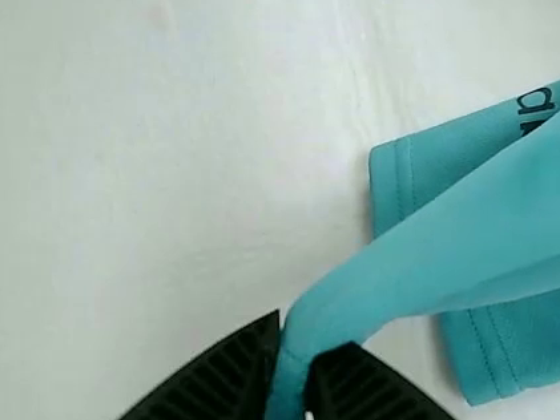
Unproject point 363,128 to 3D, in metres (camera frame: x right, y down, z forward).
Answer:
(0.038, -0.037, 0.273)

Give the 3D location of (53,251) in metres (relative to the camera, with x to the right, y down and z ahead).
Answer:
(-0.134, 0.025, 0.370)

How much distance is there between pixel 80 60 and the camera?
390 mm

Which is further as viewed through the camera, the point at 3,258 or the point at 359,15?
the point at 3,258

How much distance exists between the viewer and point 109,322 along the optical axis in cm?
33.4

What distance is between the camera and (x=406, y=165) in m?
0.241

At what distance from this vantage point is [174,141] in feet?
1.091

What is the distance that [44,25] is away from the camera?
41.6 centimetres

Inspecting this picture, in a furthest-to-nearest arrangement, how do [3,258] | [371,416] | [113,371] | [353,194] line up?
[3,258]
[113,371]
[353,194]
[371,416]

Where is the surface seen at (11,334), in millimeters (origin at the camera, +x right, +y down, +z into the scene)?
(-163, 76, 378)

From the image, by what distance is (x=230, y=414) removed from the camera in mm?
101

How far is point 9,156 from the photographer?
41.0cm

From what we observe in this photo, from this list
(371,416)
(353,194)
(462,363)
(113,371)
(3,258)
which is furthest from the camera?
(3,258)

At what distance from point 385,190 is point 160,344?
0.479 feet

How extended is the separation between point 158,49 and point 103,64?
1.73 inches

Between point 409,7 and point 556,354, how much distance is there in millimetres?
164

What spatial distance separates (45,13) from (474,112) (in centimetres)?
30.6

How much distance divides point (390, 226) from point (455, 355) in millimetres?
57

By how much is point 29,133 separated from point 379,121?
24.4cm

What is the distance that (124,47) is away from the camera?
370 millimetres

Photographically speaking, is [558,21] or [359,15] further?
[359,15]

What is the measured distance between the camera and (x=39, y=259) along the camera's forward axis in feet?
1.232
